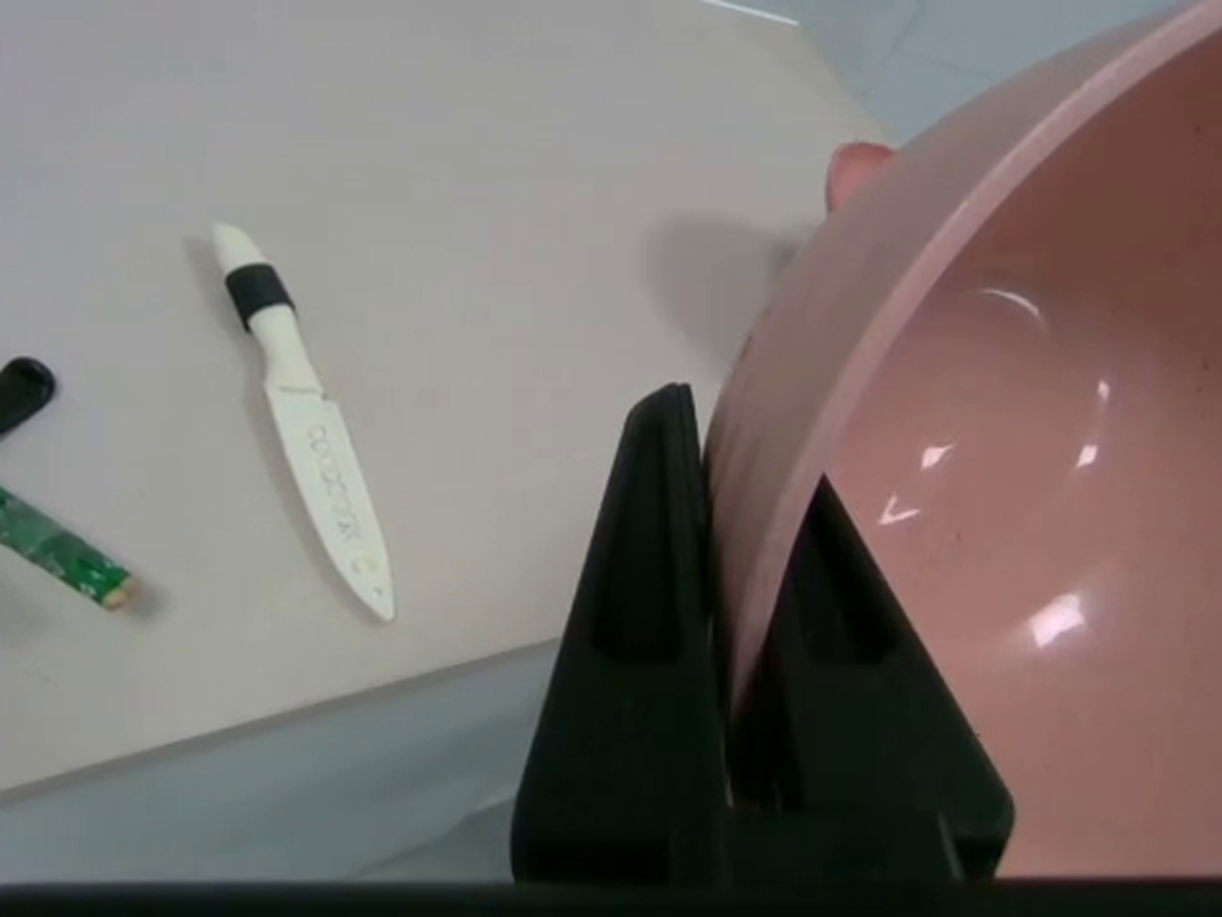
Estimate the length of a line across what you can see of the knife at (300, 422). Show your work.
Physical size ~ 2.6 cm
Endpoints: (277, 431), (337, 410)
Size in pixels = sqrt((337 - 277)**2 + (431 - 410)**2) = 64 px
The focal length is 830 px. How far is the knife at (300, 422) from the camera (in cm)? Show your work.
Depth = focal length * physical size / size in pixels = 830 * 2.6 / 64 = 33.7 cm
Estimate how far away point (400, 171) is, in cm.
49.1
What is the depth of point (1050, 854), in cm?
14.6
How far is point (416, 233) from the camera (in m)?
0.46
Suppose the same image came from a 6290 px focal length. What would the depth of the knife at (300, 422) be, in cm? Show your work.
Depth = focal length * physical size / size in pixels = 6290 * 2.6 / 64 = 255.5 cm
